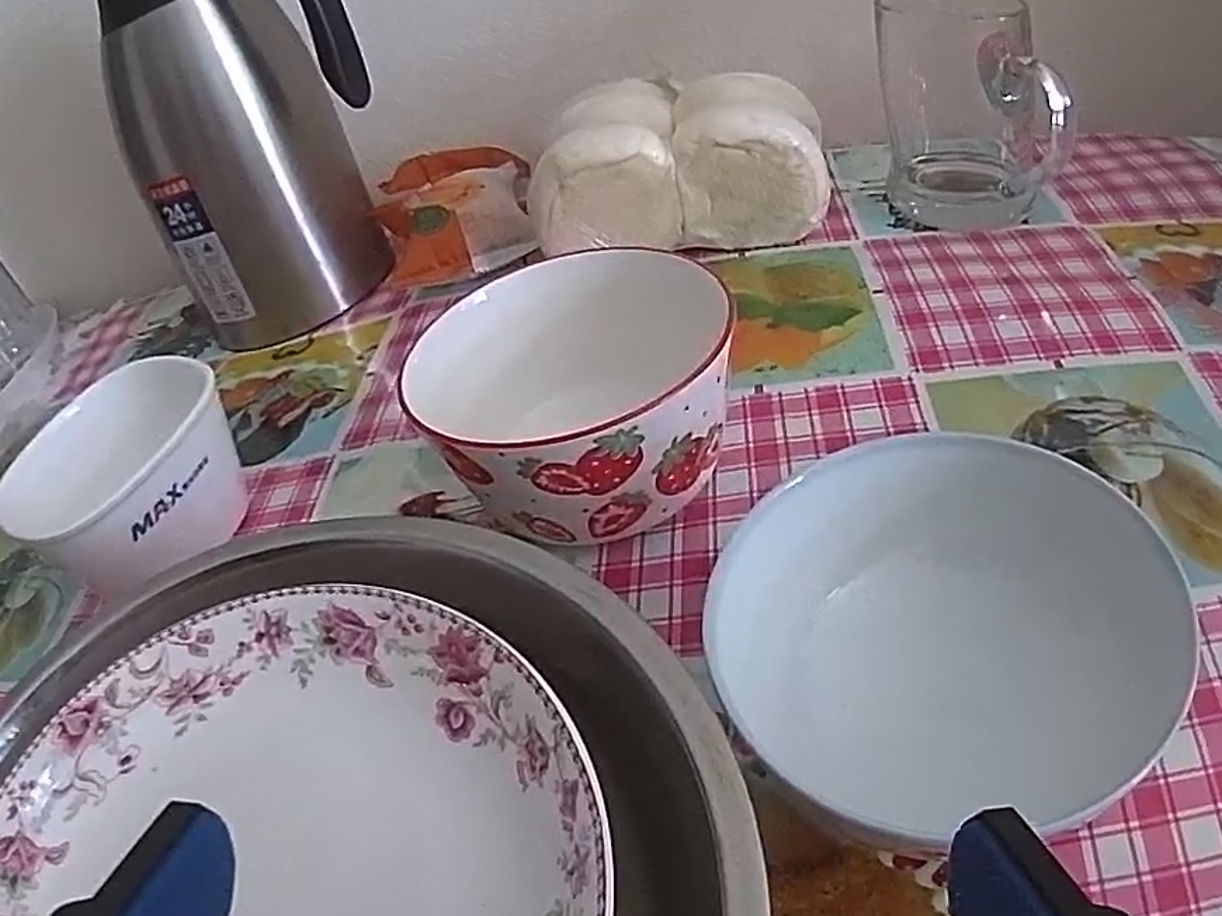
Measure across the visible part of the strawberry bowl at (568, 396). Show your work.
Physical size ≈ 10.8 cm
Edge pixels: (399, 397), (728, 397)
Apparent size = 728 - 399 = 329 px
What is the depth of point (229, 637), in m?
0.230
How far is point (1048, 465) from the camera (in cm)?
19.8
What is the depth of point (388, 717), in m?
0.219
